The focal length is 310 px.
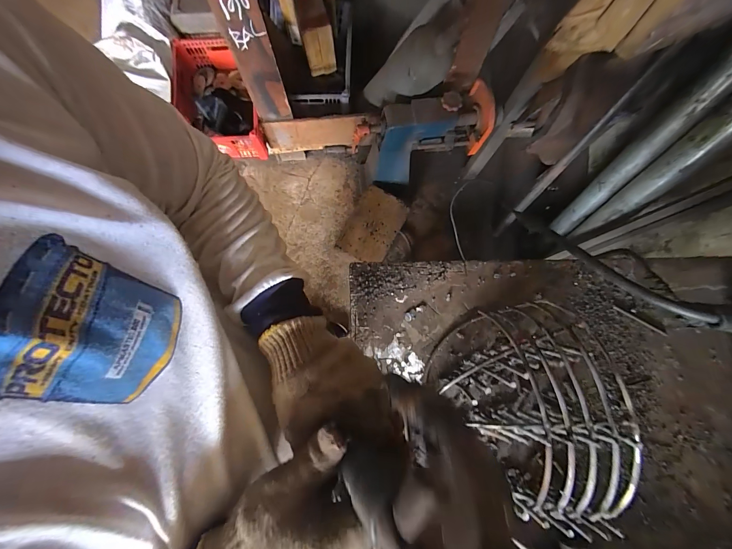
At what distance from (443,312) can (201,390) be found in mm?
289

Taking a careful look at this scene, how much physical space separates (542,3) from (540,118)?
1.200 ft

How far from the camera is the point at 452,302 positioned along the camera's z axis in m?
0.41

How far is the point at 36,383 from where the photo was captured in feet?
0.45

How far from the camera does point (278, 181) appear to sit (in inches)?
54.80

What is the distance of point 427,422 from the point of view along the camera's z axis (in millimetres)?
177

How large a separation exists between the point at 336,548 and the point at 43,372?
0.624ft

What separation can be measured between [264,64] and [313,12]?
40.2 centimetres

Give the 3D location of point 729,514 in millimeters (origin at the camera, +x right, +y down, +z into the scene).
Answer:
(445, 294, 379)

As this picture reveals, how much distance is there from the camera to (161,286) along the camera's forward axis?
0.20 metres

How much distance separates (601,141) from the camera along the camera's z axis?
115.0 centimetres

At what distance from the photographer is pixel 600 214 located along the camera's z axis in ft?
3.28

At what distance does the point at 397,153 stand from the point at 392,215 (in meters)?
0.23

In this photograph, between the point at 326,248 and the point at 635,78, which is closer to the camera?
the point at 635,78

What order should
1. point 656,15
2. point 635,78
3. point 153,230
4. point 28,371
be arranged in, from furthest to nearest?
point 635,78 > point 656,15 > point 153,230 > point 28,371

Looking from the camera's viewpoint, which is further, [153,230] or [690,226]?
[690,226]

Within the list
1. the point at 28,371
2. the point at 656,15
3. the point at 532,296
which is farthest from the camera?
the point at 656,15

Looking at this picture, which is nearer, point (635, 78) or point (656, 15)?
point (656, 15)

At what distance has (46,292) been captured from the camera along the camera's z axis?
139 mm

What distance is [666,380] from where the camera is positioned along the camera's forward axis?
41.0cm

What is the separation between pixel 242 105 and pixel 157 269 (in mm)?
1276

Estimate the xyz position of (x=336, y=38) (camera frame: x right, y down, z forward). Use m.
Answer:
(-0.124, -0.998, 1.311)

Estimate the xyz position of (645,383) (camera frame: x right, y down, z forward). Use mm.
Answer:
(367, 143, 407)
